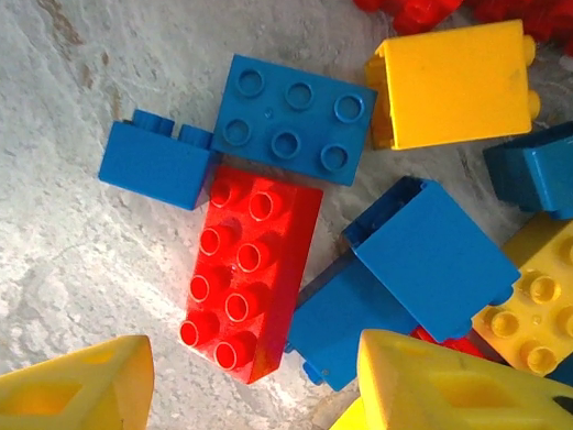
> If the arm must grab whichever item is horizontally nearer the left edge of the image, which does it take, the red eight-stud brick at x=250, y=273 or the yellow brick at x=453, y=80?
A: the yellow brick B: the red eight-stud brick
B: the red eight-stud brick
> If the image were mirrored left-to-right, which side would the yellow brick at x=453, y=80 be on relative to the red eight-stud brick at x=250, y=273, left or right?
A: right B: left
B: left
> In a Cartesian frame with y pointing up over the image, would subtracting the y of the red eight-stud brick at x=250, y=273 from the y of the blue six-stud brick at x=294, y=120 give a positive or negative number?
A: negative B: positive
B: positive
